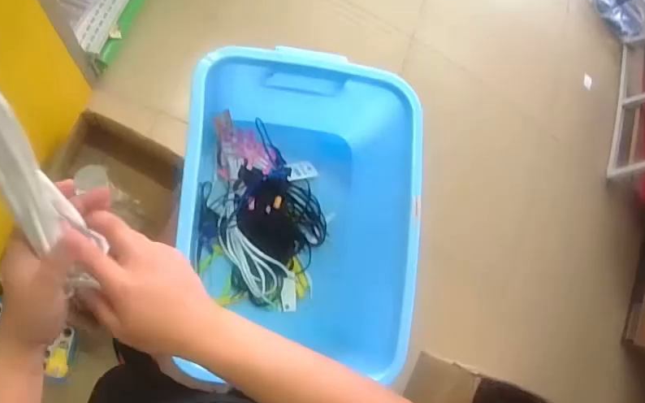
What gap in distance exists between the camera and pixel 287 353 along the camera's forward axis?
0.390 metres

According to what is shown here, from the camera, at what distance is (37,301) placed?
32.1cm

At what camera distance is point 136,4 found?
1.264m

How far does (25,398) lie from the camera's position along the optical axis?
12.86 inches

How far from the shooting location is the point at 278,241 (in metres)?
0.905

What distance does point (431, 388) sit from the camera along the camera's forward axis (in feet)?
4.244

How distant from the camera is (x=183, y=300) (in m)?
0.386

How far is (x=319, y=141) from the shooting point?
38.53 inches
